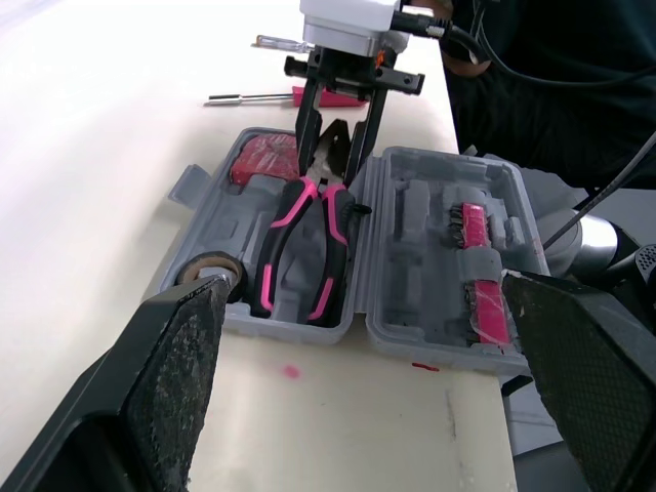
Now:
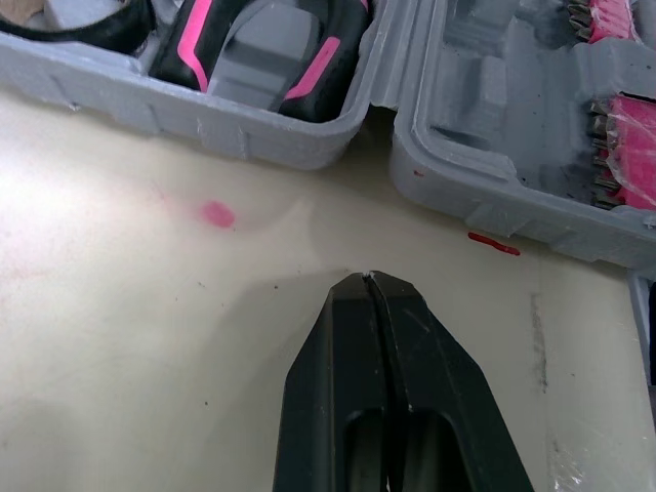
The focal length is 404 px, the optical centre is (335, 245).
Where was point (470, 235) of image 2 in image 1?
[413, 364]
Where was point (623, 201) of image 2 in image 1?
[479, 339]
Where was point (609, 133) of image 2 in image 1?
[471, 303]
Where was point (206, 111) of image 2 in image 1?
[283, 328]
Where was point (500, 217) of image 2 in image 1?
[421, 356]
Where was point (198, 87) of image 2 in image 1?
[275, 314]
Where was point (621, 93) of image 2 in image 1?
[477, 279]
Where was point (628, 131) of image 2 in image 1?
[481, 301]
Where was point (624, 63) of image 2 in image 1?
[479, 260]
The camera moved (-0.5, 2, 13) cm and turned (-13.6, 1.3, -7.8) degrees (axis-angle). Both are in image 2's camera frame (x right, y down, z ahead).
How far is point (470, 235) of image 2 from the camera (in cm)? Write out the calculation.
Same point in image 1: (413, 364)
Lens distortion: small
With the camera's turn undone = (413, 364) rotated by (13.6, -1.3, 7.8) degrees = (391, 273)
Shift in x = 391 - 470 = -79 px
Pixels from centre = 391 - 335 = 56 px
Depth = (focal length · move right - pixels from centre · move ahead) / shift = (404 · (-0.5) - 56 · 13) / (-79) = (-202 - 728) / (-79) = -930 / (-79) = 11.8 cm
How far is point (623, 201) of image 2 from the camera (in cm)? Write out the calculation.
Same point in image 1: (479, 339)
Lens distortion: small
With the camera's turn undone = (479, 339) rotated by (13.6, -1.3, 7.8) degrees = (457, 259)
Shift in x = 457 - 623 = -166 px
Pixels from centre = 457 - 335 = 122 px
Depth = (focal length · move right - pixels from centre · move ahead) / shift = (404 · (-0.5) - 122 · 13) / (-166) = (-202 - 1586) / (-166) = -1788 / (-166) = 10.8 cm
